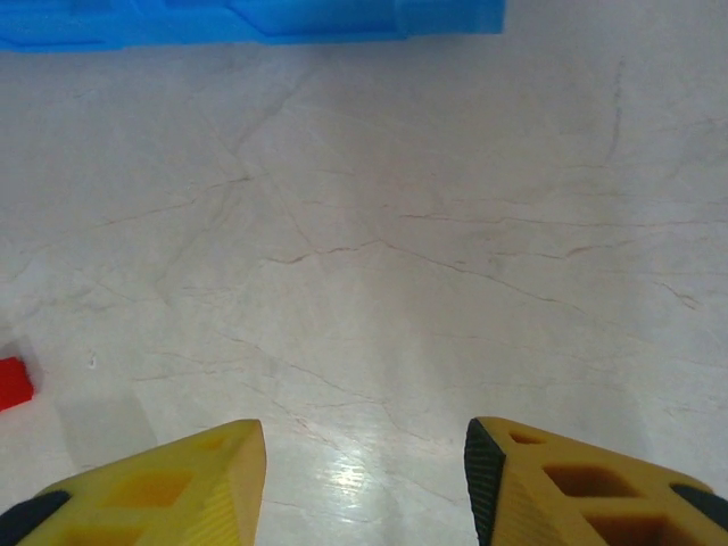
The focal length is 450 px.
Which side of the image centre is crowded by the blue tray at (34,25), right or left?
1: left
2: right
1
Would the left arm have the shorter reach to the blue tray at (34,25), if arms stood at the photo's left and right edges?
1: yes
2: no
1
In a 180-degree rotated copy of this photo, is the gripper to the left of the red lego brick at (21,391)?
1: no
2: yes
2
